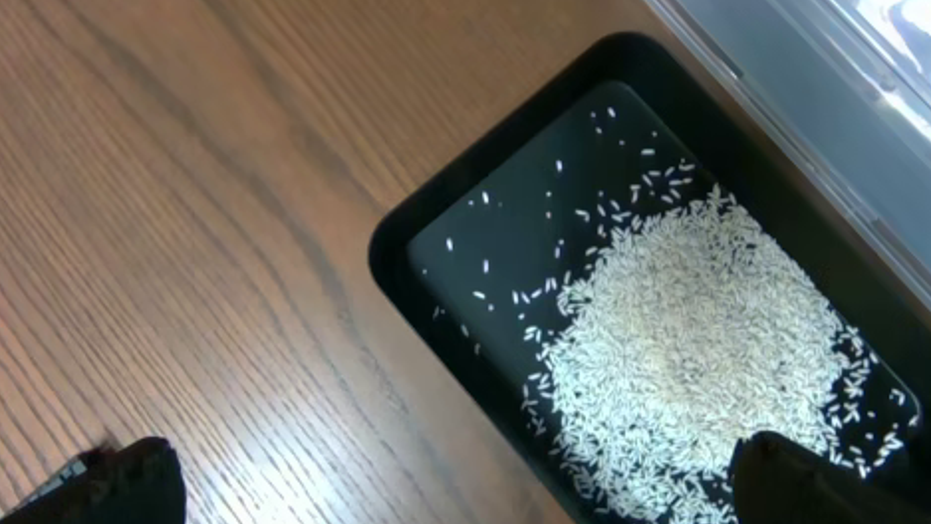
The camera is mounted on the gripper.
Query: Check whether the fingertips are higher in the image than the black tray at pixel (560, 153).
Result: no
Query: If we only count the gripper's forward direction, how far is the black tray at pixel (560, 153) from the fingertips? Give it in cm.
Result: ~27.0 cm
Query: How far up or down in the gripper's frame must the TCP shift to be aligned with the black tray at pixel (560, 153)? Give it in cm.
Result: down by 4.1 cm
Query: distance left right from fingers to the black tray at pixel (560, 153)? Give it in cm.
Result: right by 5.9 cm
